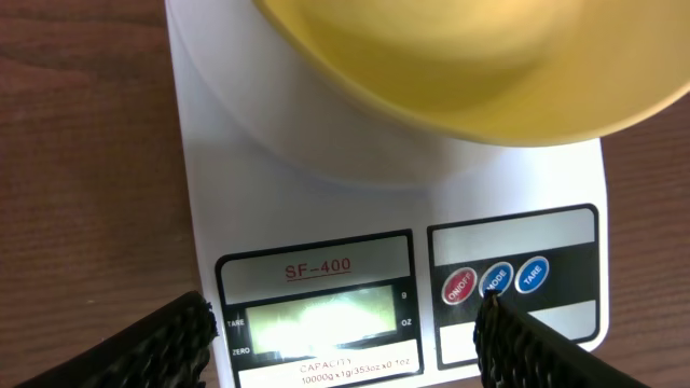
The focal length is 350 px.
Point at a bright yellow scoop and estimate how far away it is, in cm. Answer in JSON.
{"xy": [497, 71], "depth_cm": 10.6}
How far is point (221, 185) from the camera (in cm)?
11.5
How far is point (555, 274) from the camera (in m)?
0.13
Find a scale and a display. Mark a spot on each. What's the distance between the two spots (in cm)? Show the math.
Scale: pixel (368, 219), depth ≈ 12.1 cm
Display: pixel (300, 328), depth ≈ 12.2 cm
Difference in the image plane ≈ 4.5 cm
Depth difference = 12.2 - 12.1 = 0.1 cm
Distance = sqrt(difference in the image plane^2 + depth difference^2) = sqrt(4.5^2 + 0.1^2) = 4.5 cm
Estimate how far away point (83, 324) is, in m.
0.13
